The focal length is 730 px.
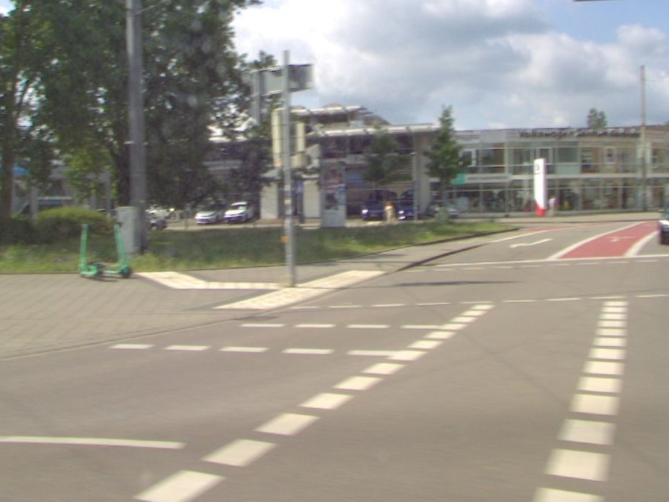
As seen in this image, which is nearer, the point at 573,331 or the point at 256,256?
the point at 573,331

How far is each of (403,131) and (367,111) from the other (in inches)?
459

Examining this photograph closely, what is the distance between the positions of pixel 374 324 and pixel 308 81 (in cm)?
588

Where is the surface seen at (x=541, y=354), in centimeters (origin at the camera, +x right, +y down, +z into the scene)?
(211, 102, 793)

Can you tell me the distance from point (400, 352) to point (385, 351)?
153mm

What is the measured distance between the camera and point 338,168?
3950 centimetres

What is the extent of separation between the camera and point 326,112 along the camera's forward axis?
70.4 metres

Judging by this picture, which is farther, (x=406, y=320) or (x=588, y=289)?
(x=588, y=289)

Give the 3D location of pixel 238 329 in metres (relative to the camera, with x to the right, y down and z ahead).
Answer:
(-1.35, 1.04, 10.12)

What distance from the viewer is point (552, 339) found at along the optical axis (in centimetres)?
887

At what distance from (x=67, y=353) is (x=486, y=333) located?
5063mm

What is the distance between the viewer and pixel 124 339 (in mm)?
9257

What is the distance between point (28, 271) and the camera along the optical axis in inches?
644

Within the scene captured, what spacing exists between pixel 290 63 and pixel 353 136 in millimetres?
48653

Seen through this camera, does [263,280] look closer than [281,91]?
No

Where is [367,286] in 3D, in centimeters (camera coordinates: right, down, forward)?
(66, 71, 1588)

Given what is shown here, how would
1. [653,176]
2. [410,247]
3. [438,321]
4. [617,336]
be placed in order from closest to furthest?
[617,336], [438,321], [410,247], [653,176]

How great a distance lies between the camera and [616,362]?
7.50m

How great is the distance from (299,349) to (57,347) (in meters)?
2.94

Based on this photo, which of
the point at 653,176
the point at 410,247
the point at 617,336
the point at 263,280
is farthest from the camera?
the point at 653,176

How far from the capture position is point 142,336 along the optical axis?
9.50 metres

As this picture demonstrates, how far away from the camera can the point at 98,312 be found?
1148 centimetres

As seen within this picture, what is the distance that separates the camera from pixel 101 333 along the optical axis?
9.64 m
